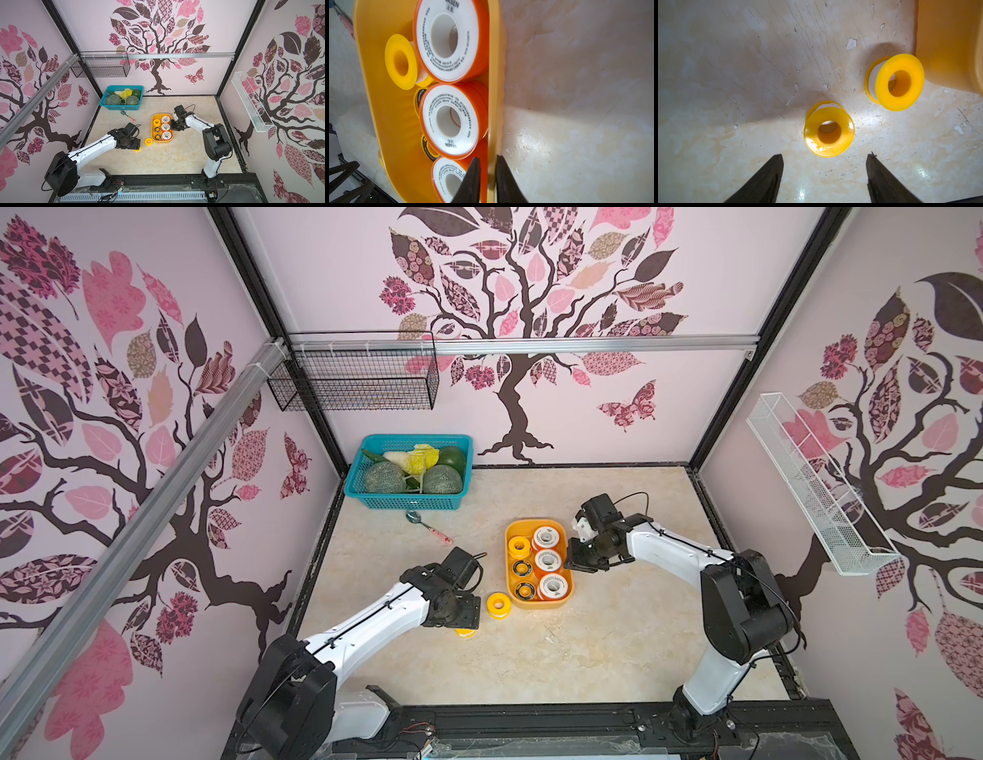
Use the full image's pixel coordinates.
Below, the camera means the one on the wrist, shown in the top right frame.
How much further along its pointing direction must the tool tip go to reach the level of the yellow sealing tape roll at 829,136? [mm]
43 millimetres
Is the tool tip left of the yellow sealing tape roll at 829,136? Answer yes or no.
yes
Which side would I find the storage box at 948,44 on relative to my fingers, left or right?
right
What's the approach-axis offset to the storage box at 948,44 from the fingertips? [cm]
4.5 centimetres
